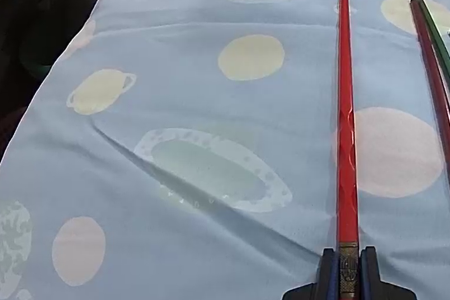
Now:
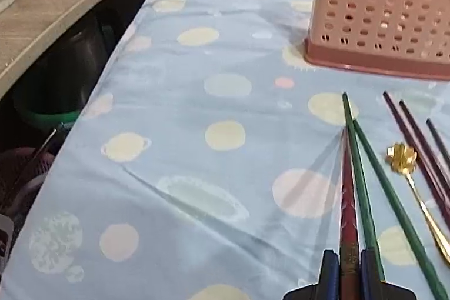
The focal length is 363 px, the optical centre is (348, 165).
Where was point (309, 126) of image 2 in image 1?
[386, 38]
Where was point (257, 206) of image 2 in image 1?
[302, 179]
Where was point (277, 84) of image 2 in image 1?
out of view
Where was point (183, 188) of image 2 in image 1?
[178, 150]
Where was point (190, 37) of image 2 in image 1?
out of view
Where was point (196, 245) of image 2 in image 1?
[195, 256]
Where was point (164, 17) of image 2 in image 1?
out of view
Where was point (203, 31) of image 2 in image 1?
out of view
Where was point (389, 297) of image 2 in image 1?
on the gripper
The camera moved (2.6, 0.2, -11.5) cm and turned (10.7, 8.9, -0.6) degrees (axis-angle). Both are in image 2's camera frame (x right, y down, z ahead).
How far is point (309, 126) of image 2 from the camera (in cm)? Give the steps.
Match in image 1: (386, 38)
Lens distortion: too large to triangulate
Depth by eye ~ 31.8 cm
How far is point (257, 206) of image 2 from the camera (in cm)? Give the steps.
Match in image 1: (302, 179)
Lens distortion: small
With the camera's turn undone = (302, 179) rotated by (-10.7, -8.9, 0.6) degrees = (240, 249)
Parallax in y = 249 - 206 = 43 px
Pixels from centre = 249 - 165 = 84 px
Depth = (focal length * move down - pixels from centre * move ahead) / parallax = (363 * 0.2 - 84 * (-11.5)) / 43 = (72.6 - (-966)) / 43 = 1038.6 / 43 = 24.2 cm
